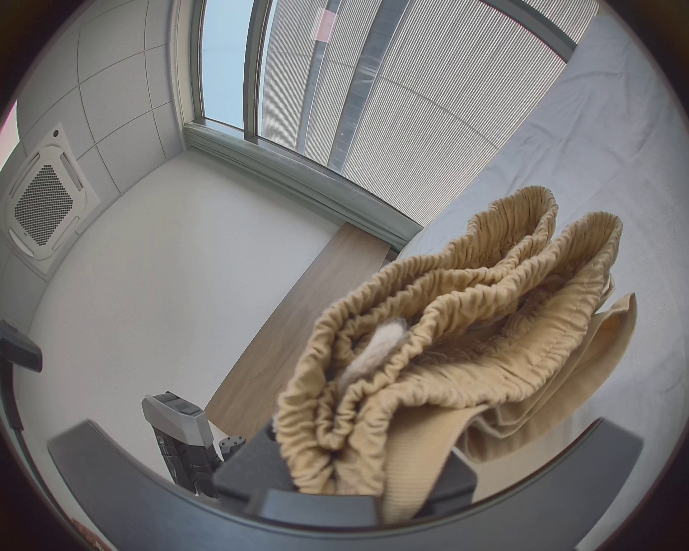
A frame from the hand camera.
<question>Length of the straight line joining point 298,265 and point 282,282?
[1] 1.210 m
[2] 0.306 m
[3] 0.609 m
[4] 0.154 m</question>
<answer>4</answer>
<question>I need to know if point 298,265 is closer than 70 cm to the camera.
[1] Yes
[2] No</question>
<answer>2</answer>
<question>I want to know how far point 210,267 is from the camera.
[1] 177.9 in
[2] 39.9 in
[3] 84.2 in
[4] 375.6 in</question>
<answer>2</answer>
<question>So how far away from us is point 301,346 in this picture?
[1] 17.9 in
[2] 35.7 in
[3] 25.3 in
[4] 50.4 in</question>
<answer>2</answer>
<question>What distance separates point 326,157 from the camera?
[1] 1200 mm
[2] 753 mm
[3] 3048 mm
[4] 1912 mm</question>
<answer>1</answer>
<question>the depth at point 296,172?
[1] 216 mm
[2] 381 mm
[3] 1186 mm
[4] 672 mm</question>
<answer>3</answer>
